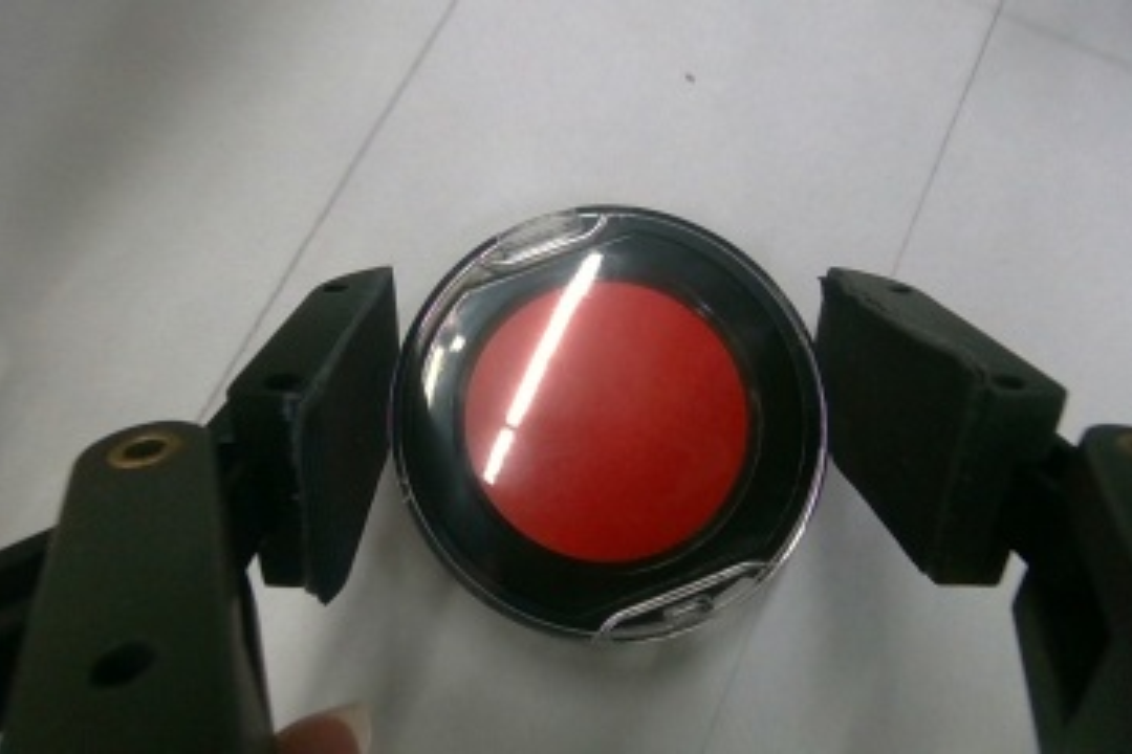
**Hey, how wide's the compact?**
approximately 5.5 centimetres

